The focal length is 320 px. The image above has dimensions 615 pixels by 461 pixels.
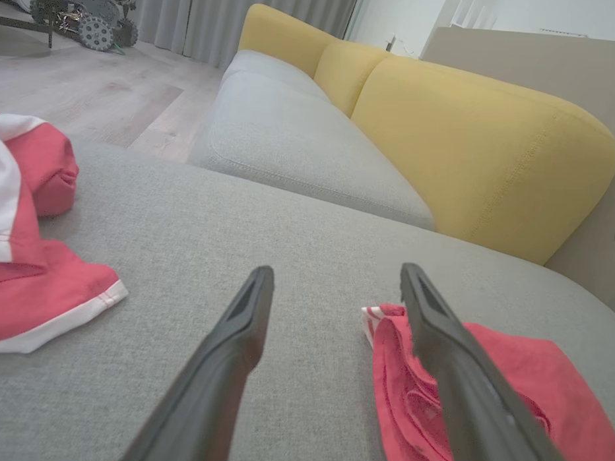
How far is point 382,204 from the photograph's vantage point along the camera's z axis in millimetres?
706

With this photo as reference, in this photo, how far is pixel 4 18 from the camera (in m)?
1.756

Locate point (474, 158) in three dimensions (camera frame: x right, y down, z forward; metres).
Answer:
(0.407, -0.176, 0.763)

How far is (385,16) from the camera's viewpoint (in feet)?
7.755

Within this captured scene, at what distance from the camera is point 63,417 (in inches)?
6.18

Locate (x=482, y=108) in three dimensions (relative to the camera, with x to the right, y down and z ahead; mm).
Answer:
(442, -311, 792)

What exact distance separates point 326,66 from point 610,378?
2422 mm

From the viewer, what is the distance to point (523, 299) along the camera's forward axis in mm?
422

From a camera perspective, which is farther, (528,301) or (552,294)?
(552,294)

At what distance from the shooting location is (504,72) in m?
1.160

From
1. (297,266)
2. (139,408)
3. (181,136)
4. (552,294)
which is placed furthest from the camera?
(181,136)

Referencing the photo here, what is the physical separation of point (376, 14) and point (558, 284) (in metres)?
2.692

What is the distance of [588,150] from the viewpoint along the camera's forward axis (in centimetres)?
64.2

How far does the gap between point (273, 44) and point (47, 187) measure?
2719 mm

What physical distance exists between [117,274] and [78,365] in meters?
0.073

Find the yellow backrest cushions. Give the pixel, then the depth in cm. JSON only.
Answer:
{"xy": [480, 133], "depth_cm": 76.5}

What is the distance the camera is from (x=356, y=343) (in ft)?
0.822

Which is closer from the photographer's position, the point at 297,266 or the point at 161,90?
the point at 297,266
